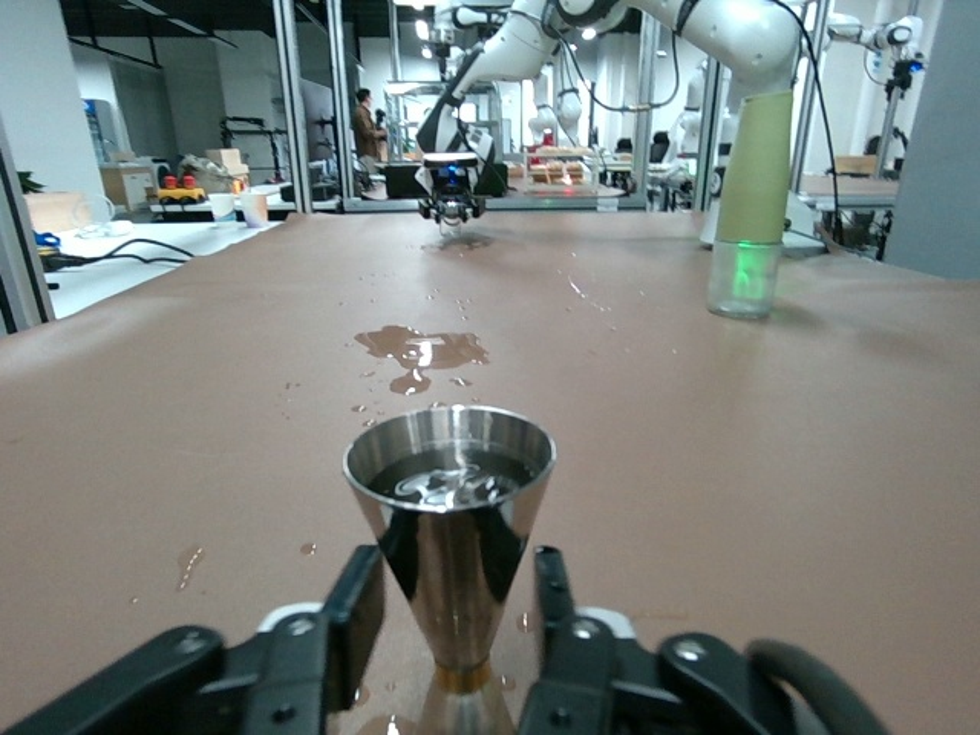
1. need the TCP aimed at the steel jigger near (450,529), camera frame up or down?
up
